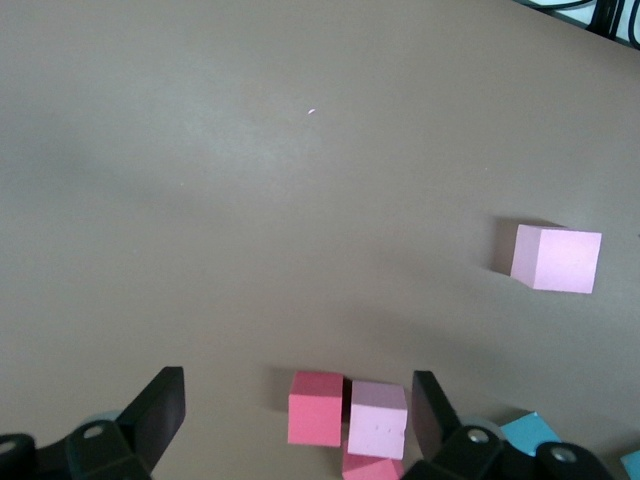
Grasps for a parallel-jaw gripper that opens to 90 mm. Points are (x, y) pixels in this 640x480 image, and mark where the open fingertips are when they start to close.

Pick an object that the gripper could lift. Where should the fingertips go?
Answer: [[543, 295], [561, 217]]

